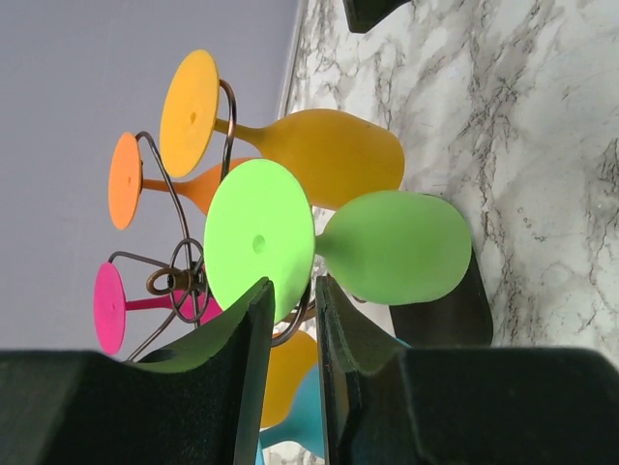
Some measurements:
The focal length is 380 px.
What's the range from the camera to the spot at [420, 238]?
0.227 m
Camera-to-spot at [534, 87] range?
0.401 m
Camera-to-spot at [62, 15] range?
0.484 m
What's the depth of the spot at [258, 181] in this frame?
0.169 m
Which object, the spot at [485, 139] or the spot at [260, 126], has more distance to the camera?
The spot at [260, 126]
